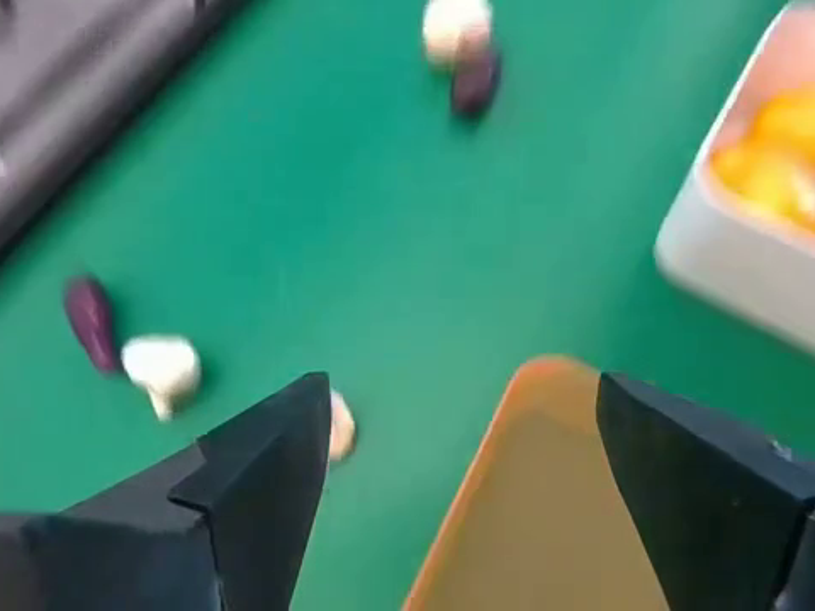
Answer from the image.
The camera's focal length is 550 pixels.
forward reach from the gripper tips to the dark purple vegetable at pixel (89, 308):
18.2 cm
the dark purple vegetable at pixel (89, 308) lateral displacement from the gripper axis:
left 18.8 cm
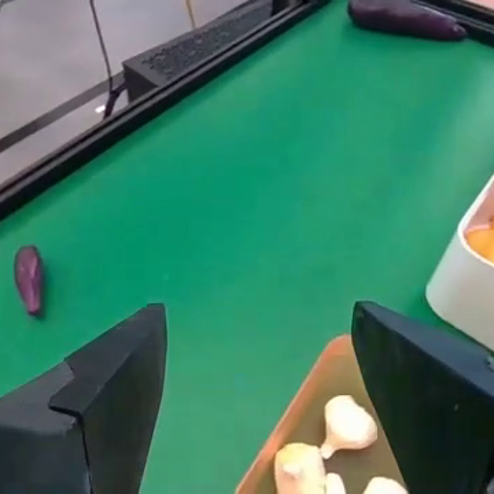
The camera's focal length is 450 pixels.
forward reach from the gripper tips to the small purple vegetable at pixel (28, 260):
22.8 cm
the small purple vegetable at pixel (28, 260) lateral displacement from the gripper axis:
left 15.9 cm
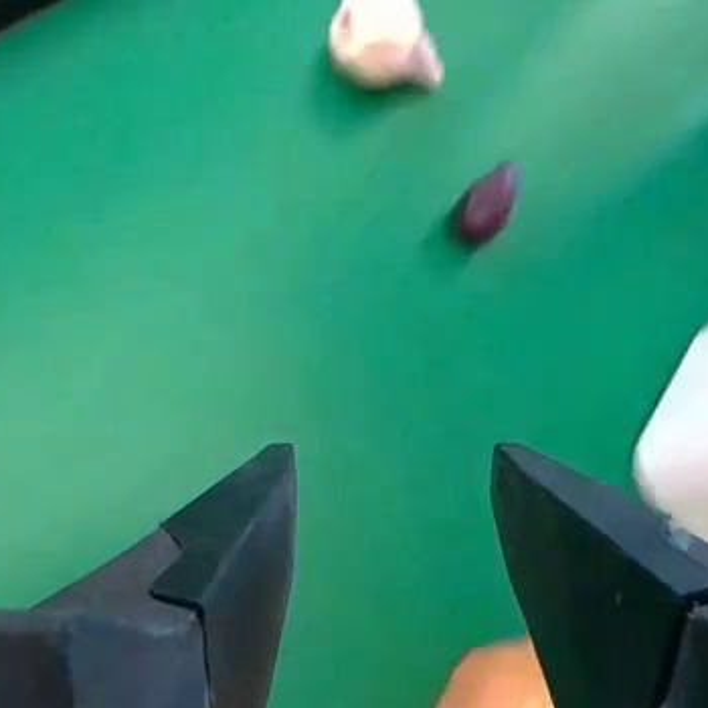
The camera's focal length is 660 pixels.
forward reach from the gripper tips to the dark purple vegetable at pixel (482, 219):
21.2 cm
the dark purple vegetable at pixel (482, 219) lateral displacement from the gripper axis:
right 5.6 cm
